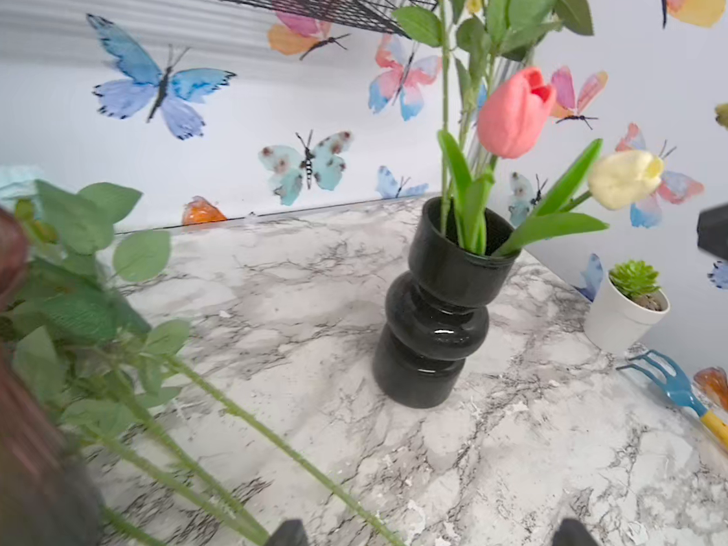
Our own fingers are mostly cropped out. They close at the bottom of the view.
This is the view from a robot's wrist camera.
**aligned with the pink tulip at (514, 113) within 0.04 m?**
no

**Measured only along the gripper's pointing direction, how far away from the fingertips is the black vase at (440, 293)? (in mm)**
about 260 mm

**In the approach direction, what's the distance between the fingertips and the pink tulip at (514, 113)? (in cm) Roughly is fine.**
about 17 cm

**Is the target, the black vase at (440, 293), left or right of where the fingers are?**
right

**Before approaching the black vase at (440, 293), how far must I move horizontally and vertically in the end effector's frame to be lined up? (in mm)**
right 15 mm / down 79 mm

